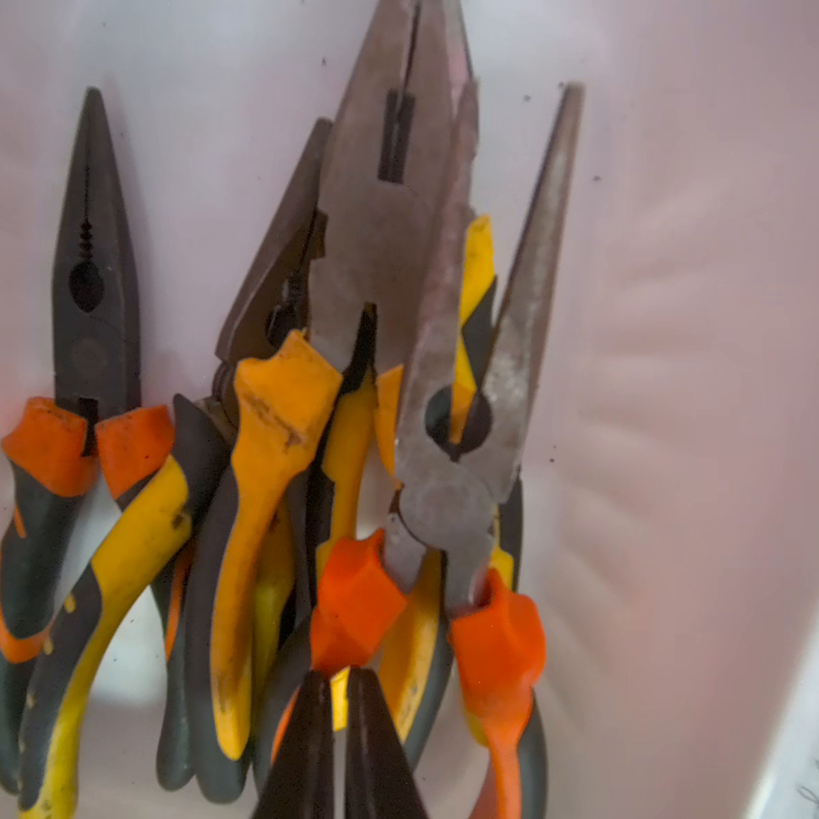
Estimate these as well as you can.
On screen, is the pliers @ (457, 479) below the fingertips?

no

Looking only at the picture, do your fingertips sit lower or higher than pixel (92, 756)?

higher

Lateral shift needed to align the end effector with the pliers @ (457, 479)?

1.7 centimetres right

